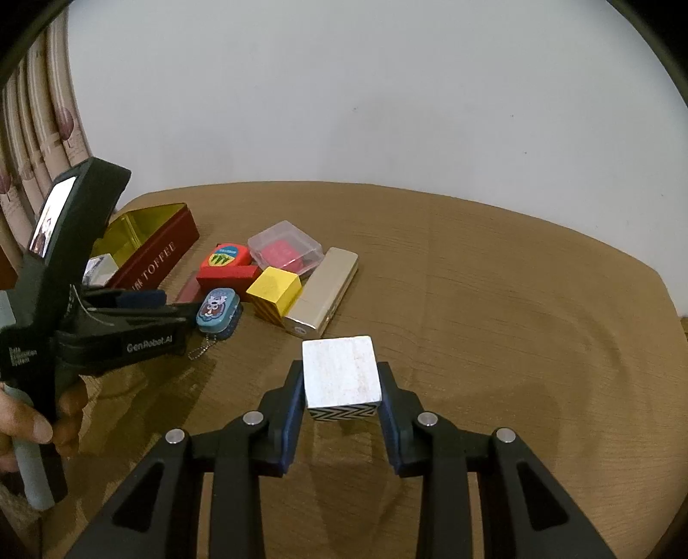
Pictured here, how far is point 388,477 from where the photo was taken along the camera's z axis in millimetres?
119

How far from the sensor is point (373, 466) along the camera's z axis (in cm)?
12.4

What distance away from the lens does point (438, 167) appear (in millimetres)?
318

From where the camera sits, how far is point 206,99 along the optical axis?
1.059 ft

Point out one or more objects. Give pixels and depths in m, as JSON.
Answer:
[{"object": "white block", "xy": [341, 372], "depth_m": 0.098}]

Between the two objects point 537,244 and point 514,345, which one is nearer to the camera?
point 514,345

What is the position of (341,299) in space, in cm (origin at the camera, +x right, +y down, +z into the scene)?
(-0.2, 0.8, 21.5)

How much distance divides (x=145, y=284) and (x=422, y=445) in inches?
11.62

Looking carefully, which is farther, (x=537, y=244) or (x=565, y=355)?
(x=537, y=244)

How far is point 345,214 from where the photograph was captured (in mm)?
315

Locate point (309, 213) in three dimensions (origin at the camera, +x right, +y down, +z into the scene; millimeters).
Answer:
(-44, -95, 325)

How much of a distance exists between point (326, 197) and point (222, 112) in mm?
245

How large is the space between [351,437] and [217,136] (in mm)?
484

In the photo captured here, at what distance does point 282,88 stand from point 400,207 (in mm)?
246

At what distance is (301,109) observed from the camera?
1.038 feet

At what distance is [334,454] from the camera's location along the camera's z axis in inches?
5.16

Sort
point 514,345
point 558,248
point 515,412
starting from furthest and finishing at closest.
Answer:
point 558,248 → point 514,345 → point 515,412

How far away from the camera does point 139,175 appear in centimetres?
50.5
